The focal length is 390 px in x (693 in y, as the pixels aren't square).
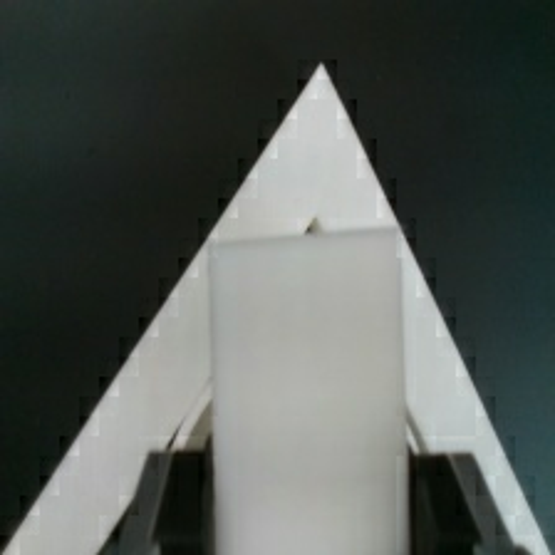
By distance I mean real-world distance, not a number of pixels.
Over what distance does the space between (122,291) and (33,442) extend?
0.048 m

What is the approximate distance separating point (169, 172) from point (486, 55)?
0.134 meters

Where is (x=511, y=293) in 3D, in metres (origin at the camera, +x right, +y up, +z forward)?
(0.100, -0.005, 0.171)

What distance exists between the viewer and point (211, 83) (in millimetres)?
156

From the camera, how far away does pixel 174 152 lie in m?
0.155

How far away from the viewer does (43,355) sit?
0.154 m

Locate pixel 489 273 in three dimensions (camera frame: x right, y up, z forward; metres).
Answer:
(0.090, 0.000, 0.169)

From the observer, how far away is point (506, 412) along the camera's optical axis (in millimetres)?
173

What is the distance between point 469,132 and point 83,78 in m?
0.157

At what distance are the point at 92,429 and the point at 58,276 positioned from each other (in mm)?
46

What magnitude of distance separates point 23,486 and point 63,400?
2.5 centimetres

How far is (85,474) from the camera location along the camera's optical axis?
0.127 metres

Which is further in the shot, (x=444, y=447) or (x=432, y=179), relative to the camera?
(x=432, y=179)

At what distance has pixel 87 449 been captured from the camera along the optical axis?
0.417 ft

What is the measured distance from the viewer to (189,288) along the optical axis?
0.128 m

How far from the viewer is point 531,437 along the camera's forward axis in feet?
0.571

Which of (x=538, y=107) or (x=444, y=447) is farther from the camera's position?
(x=538, y=107)

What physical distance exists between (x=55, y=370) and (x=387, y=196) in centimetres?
13.9

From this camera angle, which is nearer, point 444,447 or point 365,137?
point 444,447

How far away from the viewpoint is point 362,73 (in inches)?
6.34

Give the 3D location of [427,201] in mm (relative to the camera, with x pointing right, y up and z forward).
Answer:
(62, 17, 166)
